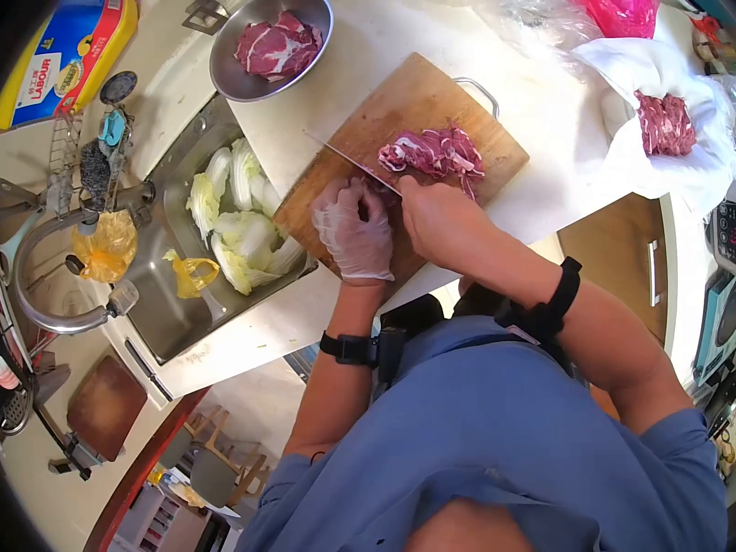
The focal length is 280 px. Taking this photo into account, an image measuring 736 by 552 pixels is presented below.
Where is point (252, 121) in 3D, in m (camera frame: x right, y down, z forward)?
(-0.187, -0.243, 0.374)

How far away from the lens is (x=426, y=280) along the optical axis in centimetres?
41.1

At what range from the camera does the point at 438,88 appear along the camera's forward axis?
0.306 metres

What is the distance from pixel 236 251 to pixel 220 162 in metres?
0.193

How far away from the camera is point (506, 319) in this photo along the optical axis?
0.288 m

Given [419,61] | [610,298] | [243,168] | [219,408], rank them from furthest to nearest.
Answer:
[219,408]
[243,168]
[419,61]
[610,298]

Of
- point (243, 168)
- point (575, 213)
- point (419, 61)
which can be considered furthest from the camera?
point (243, 168)

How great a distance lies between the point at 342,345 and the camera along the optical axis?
33.8cm

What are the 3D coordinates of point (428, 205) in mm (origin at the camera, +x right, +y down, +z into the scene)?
(59, -69, 267)

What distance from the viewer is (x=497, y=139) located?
31.8 centimetres

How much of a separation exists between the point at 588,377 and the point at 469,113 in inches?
13.64

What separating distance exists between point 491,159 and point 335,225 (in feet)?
0.727

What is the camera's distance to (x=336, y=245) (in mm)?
340

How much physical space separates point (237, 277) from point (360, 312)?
1.166ft

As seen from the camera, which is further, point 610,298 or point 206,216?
point 206,216

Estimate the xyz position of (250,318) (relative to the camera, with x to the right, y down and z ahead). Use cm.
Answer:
(-22.7, 8.0, 51.2)

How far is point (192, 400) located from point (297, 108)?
2.898 feet

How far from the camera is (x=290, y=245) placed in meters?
0.536

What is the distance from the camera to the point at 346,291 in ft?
1.179

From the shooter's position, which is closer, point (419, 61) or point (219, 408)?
point (419, 61)

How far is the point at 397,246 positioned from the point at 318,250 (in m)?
0.116

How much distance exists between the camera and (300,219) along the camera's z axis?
1.299 ft
